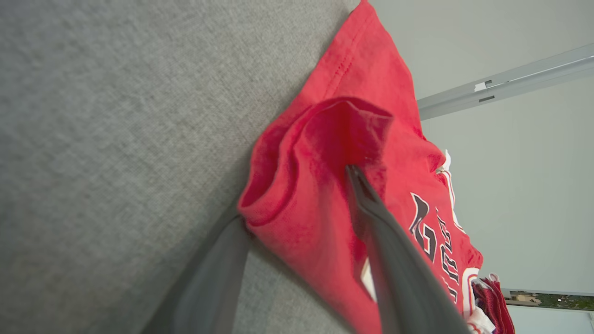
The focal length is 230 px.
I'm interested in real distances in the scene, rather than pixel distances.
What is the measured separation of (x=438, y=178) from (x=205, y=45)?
1.088 ft

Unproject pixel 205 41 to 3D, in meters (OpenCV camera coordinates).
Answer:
(-0.035, -0.045, 0.086)

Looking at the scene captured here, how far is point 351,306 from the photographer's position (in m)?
0.112

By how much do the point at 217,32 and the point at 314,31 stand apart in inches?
3.04

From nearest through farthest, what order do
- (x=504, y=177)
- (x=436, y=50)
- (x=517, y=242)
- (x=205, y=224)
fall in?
(x=205, y=224) → (x=436, y=50) → (x=504, y=177) → (x=517, y=242)

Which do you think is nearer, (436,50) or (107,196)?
(107,196)

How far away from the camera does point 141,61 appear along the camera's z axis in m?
0.069

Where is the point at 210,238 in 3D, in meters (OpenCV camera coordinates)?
(-0.028, 0.026, 0.073)

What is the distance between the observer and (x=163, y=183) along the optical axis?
6.8 centimetres

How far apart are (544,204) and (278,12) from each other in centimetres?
104.2

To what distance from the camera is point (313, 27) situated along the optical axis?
0.479ft

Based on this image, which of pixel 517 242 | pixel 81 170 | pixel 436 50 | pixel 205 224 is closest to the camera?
pixel 81 170

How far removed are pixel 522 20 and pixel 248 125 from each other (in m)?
0.677

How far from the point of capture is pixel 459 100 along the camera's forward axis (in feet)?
2.005

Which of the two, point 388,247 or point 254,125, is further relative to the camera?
point 254,125

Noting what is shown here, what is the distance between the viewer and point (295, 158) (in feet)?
0.305

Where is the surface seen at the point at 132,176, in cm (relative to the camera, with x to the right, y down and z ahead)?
(-4.7, 0.5, 6.3)

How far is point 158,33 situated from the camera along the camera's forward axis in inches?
2.91

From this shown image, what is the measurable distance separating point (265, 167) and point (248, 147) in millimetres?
11

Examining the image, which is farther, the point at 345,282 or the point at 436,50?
the point at 436,50

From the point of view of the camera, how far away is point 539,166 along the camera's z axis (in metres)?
0.639

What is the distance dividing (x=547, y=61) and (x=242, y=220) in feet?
2.472

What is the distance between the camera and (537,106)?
54.9cm
